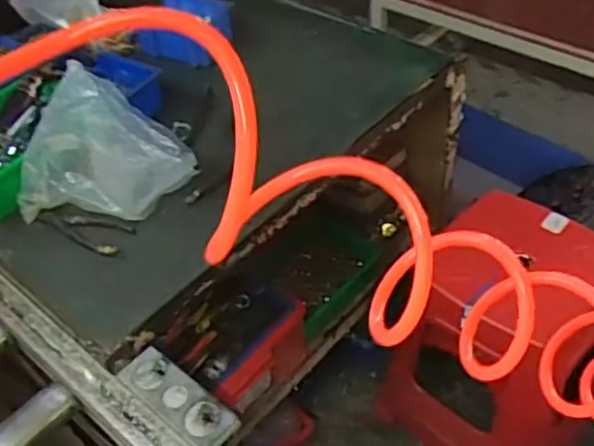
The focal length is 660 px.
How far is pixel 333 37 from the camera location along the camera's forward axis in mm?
1138

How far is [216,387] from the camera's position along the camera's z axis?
3.382 feet

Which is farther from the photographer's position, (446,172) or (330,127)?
(446,172)

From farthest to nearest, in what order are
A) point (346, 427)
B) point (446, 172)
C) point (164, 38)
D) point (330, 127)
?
point (346, 427)
point (446, 172)
point (164, 38)
point (330, 127)

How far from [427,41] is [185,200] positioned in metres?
1.703

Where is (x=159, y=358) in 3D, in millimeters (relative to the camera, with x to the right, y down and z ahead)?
(-164, 161, 783)

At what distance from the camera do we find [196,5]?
48.09 inches

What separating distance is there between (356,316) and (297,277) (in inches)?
5.75

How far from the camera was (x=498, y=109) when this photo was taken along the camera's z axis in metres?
2.457

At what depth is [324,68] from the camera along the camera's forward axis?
1090 mm

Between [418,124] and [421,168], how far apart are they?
11.8 cm

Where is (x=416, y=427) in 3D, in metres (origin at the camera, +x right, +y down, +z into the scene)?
(0.237, 0.404, 1.299)

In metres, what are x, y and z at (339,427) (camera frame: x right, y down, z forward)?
(0.096, 0.465, 1.495)

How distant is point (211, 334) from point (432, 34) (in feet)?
5.324

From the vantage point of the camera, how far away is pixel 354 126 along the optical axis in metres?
1.047

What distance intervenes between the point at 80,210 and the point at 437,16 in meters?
1.330

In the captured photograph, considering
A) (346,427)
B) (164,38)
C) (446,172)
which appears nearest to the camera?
(164,38)

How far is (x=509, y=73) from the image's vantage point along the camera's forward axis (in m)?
2.346

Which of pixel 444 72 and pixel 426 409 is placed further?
pixel 426 409

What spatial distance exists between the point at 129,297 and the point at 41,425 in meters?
0.179

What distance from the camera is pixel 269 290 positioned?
1.187 metres

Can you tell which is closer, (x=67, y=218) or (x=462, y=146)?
(x=67, y=218)

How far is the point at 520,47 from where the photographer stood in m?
1.746
